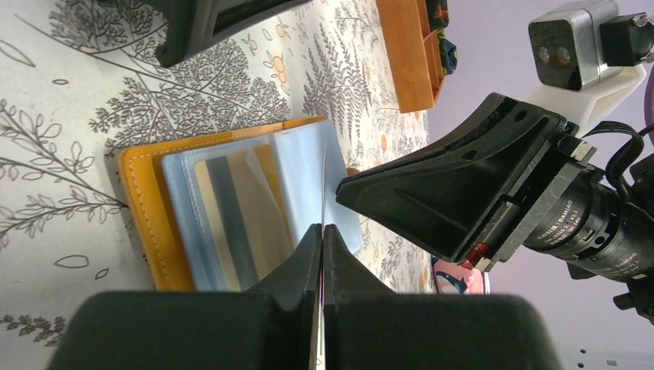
> Of the two, the surface at 352,152 and the surface at 71,307, which is closest to the camera?
The surface at 71,307 is the nearer one.
> Of the two, the surface at 578,95 and the surface at 632,269, which is closest to the camera?
The surface at 578,95 is the nearer one.
> Of the two, the surface at 537,243 and the surface at 173,240, which is closest to the camera?
The surface at 173,240 is the nearer one.
> The surface at 127,205: less than 20 centimetres from camera? Write 1 for yes and 0 for no.
1
